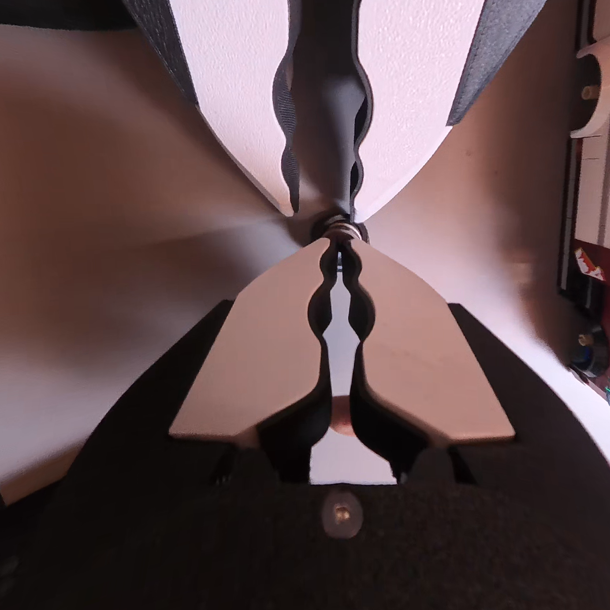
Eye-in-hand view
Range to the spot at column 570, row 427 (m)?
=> Roughly 0.06 m
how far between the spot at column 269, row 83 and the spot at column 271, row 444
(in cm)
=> Roughly 9 cm
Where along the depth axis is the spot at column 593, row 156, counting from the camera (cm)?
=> Roughly 12 cm
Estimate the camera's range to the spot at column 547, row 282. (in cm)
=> Roughly 15 cm
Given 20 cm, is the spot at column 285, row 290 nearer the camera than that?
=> Yes
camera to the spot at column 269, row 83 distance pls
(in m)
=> Roughly 0.09 m
